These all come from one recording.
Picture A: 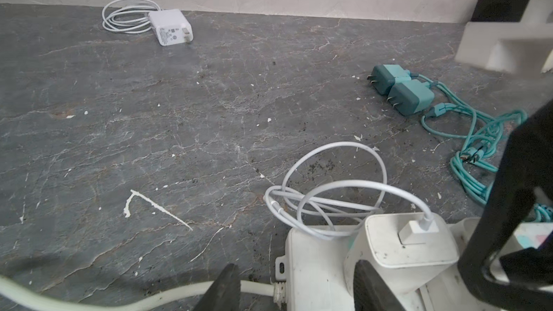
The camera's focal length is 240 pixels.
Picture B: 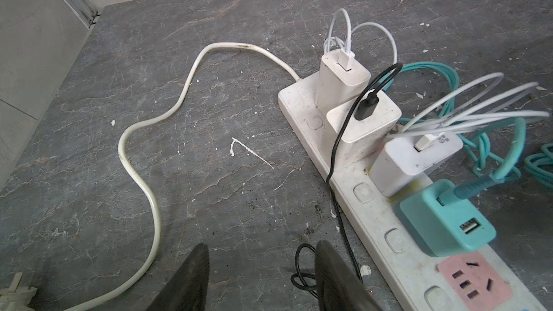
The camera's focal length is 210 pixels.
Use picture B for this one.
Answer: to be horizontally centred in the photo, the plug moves left.
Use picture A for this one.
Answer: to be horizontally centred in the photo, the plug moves left.
